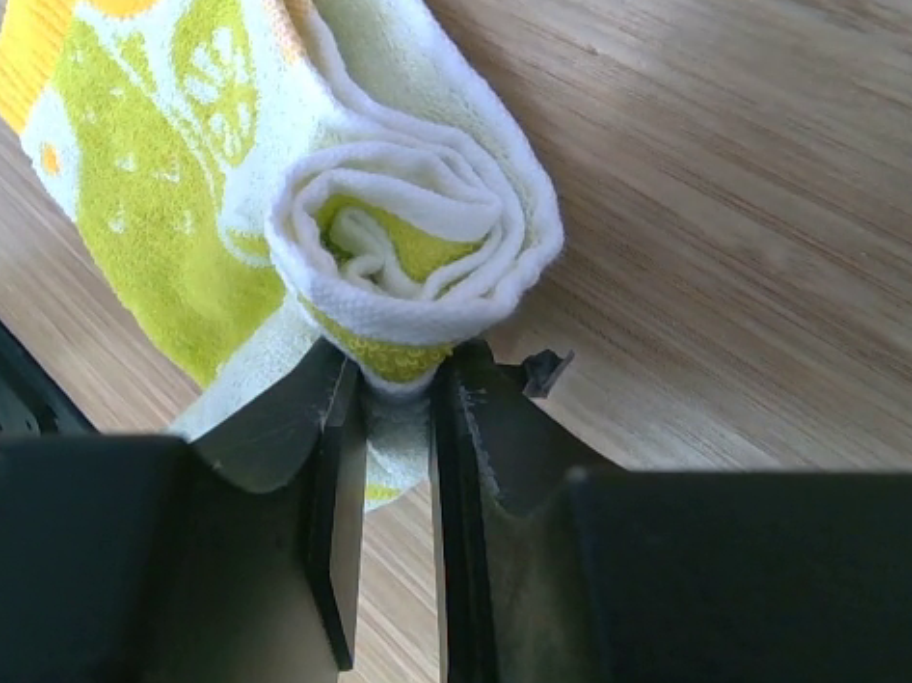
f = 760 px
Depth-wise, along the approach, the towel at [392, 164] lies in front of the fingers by 0.008m.
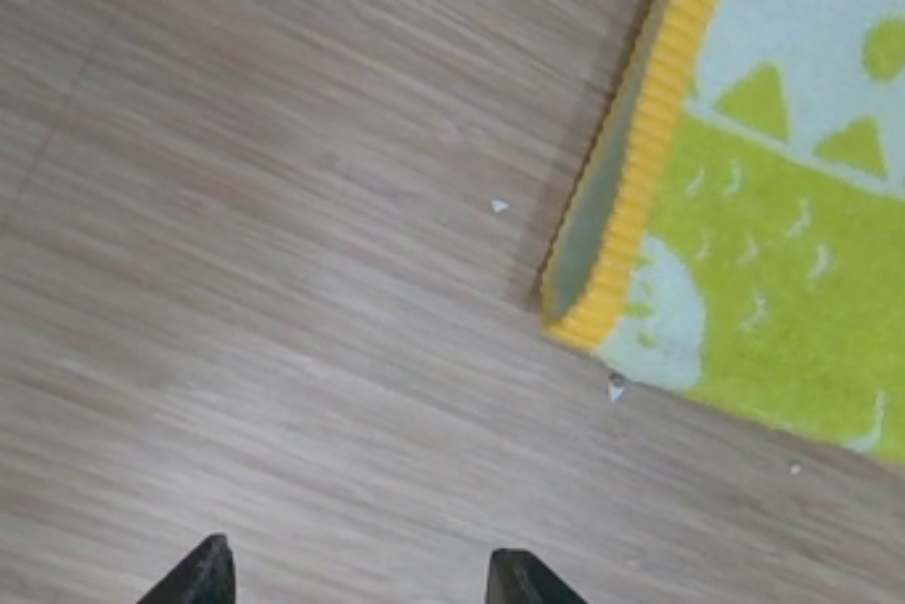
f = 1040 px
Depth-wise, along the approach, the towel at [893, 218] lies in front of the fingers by 0.150m.
